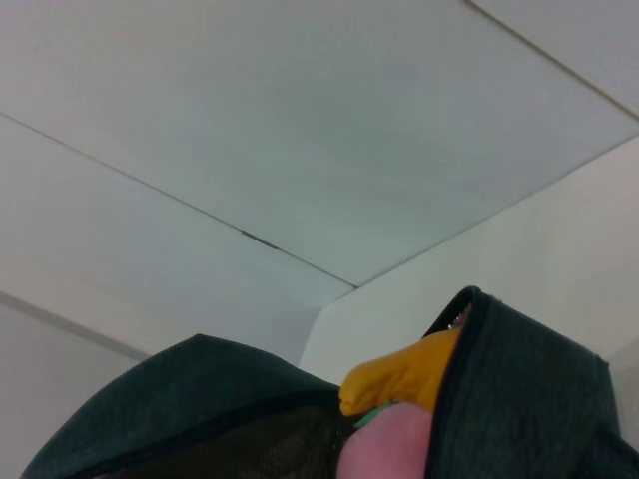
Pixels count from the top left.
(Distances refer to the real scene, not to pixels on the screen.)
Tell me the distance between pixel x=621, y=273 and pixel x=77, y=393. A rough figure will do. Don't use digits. One thousand one hundred twenty-five millimetres
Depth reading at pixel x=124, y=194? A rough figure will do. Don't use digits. Six hundred two millimetres
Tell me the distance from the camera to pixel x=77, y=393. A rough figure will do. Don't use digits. One thousand two hundred four millimetres
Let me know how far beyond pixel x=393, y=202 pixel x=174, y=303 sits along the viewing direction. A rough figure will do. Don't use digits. Three hundred seventy-two millimetres
